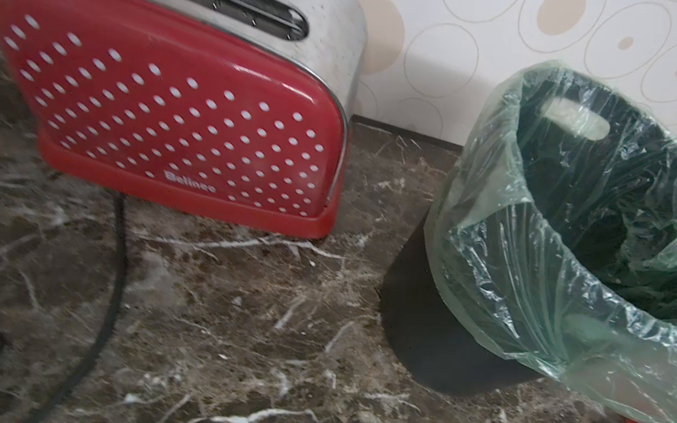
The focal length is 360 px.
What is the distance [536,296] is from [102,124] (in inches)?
13.47

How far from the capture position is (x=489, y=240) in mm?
190

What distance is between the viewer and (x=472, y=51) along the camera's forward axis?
0.485 metres

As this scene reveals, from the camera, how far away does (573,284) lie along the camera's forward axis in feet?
0.533

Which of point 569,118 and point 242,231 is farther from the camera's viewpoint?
point 242,231

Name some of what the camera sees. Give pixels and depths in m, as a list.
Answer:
- red dotted toaster (178, 102): 0.295 m

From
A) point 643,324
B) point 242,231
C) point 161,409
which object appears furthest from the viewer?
point 242,231

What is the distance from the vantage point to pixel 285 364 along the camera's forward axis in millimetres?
349

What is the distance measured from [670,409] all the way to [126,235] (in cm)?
44.0

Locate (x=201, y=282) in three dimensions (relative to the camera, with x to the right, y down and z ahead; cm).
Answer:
(-12.7, 6.5, 37.3)

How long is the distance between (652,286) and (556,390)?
0.210m

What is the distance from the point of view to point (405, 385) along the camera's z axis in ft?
1.176

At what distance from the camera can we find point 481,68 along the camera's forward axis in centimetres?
50.3

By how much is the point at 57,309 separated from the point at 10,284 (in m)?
0.040

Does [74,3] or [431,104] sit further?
[431,104]

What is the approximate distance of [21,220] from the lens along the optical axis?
0.371 metres

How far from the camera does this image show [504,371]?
0.260 metres

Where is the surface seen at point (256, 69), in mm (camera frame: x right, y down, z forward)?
(-53, -91, 271)
